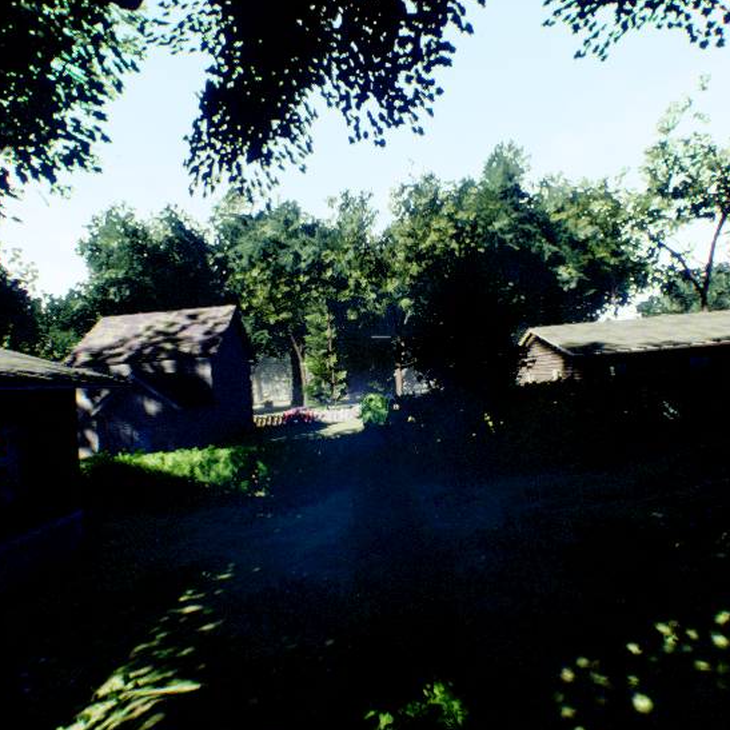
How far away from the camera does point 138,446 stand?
26136 mm

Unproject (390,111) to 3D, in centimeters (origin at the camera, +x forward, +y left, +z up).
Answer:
(1077, -66, 647)

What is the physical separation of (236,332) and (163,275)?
1701 inches

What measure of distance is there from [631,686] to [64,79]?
11.3 meters

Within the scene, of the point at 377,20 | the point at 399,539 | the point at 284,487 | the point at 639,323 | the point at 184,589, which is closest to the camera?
the point at 399,539

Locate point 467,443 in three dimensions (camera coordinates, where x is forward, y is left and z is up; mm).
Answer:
(16272, -3938, -2998)

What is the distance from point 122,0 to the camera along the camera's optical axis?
23.6 ft

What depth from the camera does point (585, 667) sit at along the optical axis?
5404mm

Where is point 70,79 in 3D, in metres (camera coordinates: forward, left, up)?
(6.50, 4.49, 4.36)

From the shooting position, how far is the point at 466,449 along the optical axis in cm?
1795

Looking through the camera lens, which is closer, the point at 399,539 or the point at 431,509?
the point at 399,539

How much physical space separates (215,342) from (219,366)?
200cm

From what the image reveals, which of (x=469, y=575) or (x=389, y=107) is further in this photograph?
(x=389, y=107)

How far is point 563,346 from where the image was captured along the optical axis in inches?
1032

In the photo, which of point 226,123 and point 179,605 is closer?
point 179,605

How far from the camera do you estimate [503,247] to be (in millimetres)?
64628

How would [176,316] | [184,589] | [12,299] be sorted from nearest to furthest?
[184,589], [176,316], [12,299]

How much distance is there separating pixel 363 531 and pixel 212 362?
28095 mm

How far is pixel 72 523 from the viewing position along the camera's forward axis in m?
11.8

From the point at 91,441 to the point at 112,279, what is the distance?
35539 mm

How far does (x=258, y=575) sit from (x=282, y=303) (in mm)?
62745

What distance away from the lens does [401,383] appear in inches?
1695

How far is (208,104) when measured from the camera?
1143 centimetres
